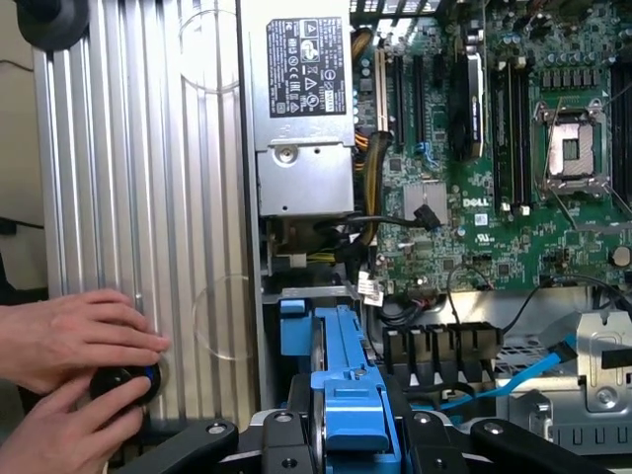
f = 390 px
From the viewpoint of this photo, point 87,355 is fourteen inches away.
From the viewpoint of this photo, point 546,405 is eleven inches away.
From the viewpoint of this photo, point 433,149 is sixteen inches away.
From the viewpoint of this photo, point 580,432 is thirteen inches away.
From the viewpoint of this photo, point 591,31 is sixteen inches away.
